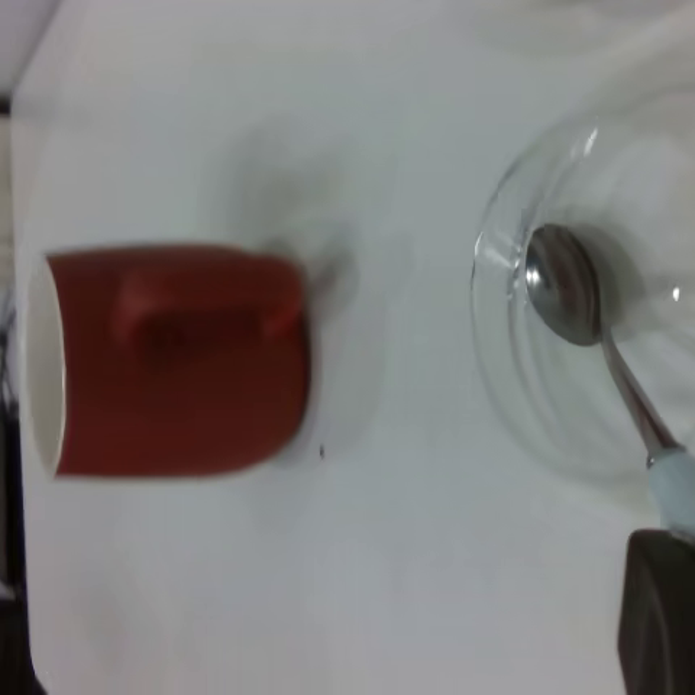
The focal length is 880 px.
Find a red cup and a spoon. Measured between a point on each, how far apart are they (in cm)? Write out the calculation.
Red cup: pixel (168, 351), depth ≈ 29.5 cm
Spoon: pixel (561, 275), depth ≈ 19.9 cm
Offset in the image plane ≈ 11.2 cm
Depth offset = 29.5 - 19.9 = 9.6 cm
Total distance = sqrt(offset in the image plane^2 + depth offset^2) = sqrt(11.2^2 + 9.6^2) = 14.8 cm
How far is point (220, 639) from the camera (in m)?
0.426
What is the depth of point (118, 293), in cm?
28.7
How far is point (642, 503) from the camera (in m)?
0.195
